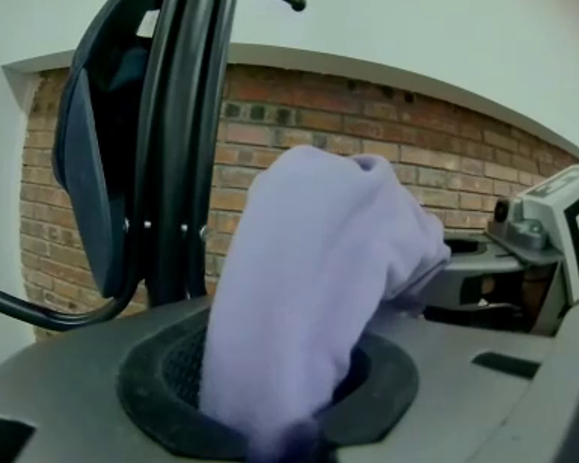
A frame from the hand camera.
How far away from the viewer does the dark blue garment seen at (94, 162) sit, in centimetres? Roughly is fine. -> 8 centimetres
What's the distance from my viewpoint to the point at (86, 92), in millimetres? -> 77 millimetres
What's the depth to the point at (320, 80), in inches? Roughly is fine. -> 20 inches
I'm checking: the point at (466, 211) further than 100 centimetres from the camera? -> no
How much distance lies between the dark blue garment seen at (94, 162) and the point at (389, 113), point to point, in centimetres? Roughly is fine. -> 68 centimetres
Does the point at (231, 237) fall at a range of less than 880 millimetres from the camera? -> yes
